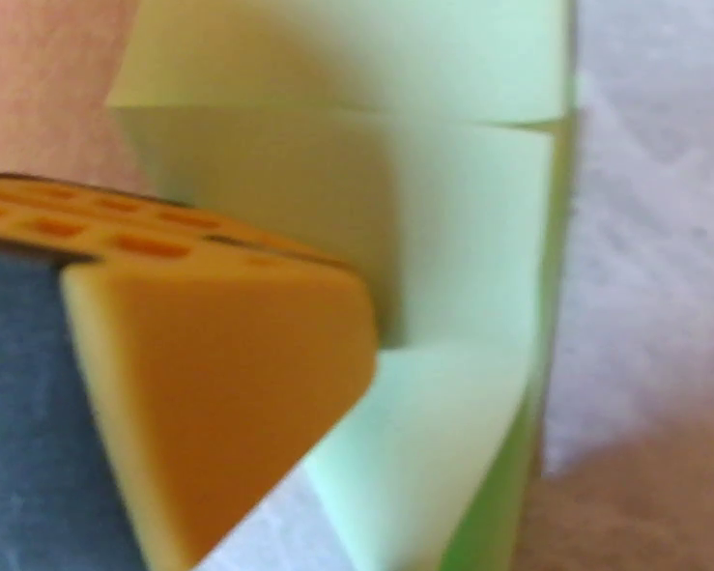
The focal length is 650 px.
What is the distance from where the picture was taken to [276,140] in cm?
9.9

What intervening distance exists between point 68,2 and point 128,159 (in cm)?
7.2

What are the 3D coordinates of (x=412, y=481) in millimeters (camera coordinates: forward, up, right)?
(88, -27, 8)

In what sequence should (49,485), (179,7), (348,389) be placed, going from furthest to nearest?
(179,7), (348,389), (49,485)

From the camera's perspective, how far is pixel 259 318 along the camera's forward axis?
0.065 m

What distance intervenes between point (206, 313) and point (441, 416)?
0.119ft

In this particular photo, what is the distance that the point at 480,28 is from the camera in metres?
0.070

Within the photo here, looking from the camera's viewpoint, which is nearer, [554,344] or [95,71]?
[554,344]

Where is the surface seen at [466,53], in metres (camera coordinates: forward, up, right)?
(0.072, 0.027, 0.013)

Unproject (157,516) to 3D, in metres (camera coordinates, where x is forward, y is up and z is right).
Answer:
(0.057, -0.022, -0.019)

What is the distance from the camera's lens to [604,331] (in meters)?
0.065

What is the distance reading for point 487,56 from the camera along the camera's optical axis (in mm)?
70

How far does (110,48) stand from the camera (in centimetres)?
14.5

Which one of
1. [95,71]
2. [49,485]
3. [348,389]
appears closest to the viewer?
[49,485]

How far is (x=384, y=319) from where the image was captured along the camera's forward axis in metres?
0.087

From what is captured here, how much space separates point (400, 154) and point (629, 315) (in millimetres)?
35

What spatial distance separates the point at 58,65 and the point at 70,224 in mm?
135

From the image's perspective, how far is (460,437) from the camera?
80 millimetres

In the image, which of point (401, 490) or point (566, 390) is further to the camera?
point (401, 490)

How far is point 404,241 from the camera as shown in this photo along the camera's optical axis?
0.271ft

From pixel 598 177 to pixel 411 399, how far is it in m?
0.039

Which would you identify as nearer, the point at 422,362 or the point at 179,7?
the point at 422,362
